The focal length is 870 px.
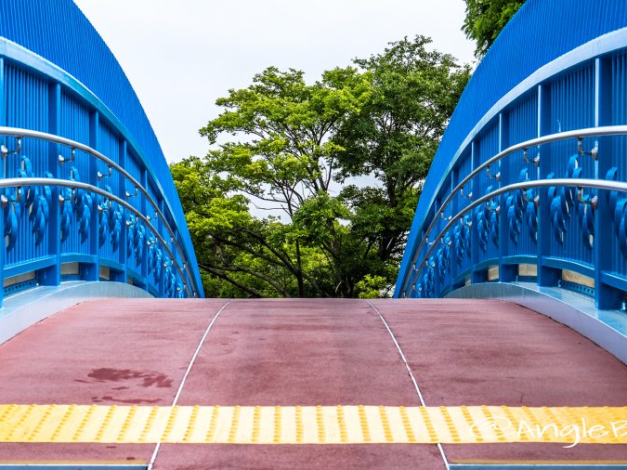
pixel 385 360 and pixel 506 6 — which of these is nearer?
pixel 385 360

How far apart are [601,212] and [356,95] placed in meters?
20.3

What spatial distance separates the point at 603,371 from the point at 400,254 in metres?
22.0

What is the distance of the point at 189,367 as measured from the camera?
4.37 m

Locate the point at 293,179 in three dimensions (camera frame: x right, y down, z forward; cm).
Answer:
(-58, -157, 2467)

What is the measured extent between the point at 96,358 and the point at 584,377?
2458 millimetres

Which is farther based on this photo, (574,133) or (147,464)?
(574,133)

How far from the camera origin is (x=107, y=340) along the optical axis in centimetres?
494

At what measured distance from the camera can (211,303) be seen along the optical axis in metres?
7.03

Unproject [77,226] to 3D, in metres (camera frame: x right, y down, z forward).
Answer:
(-2.04, -0.08, 7.47)

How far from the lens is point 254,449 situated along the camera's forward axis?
3269mm

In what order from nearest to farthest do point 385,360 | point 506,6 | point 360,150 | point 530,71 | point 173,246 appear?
1. point 385,360
2. point 530,71
3. point 173,246
4. point 506,6
5. point 360,150

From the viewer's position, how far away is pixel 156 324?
5.48 metres

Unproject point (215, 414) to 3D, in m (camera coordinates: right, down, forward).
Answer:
(-0.41, 0.76, 3.66)

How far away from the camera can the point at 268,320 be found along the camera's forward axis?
222 inches

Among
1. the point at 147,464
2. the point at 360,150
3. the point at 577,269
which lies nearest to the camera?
the point at 147,464

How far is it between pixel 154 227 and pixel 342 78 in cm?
1534

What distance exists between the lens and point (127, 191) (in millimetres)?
10568

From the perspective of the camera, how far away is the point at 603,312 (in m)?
4.98

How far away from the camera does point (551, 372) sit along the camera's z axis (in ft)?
14.2

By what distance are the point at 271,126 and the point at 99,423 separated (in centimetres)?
2229

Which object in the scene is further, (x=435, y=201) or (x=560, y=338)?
(x=435, y=201)

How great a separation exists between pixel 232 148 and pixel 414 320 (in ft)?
65.7
